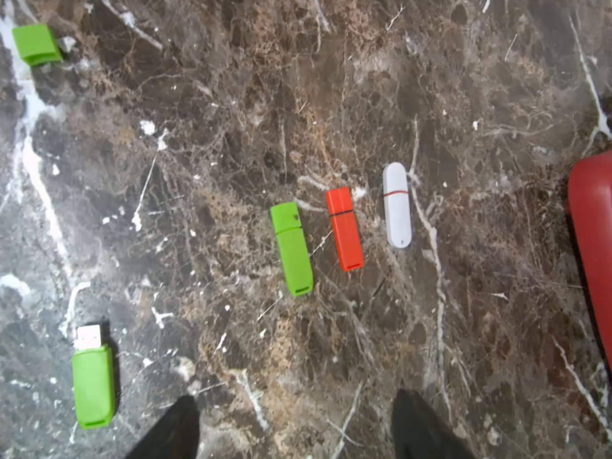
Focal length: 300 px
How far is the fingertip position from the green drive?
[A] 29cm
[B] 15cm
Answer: B
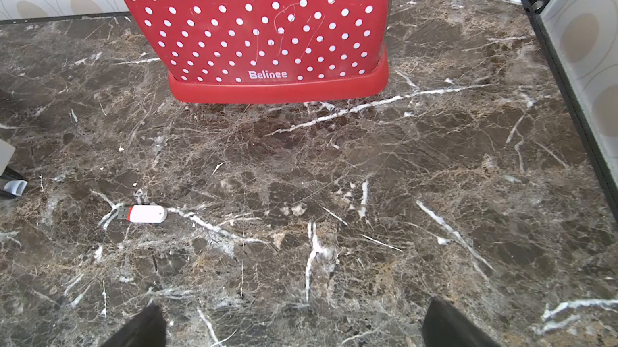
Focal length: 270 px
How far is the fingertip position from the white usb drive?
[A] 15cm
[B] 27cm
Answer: B
